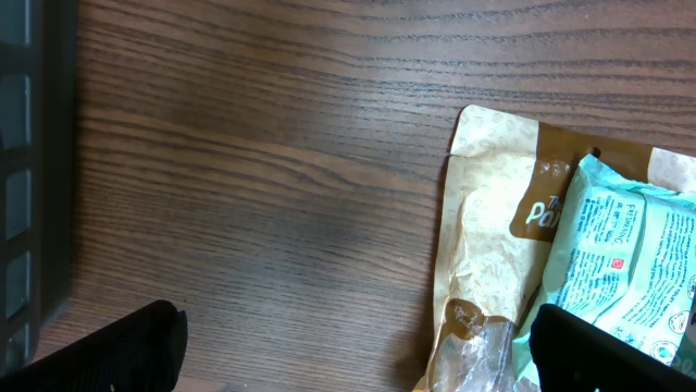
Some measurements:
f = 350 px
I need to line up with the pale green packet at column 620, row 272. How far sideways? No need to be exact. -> 14 centimetres to the right.
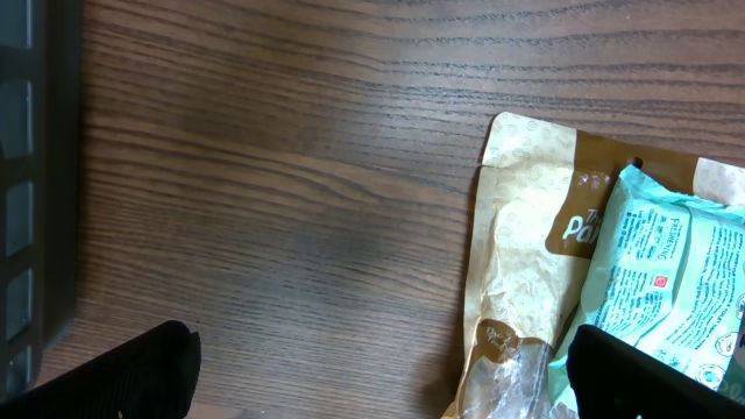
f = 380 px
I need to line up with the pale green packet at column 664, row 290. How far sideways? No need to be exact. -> 14 centimetres to the right.
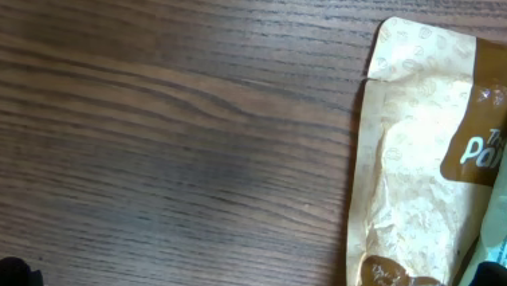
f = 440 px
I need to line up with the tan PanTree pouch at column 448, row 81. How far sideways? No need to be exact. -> 9 centimetres to the right.
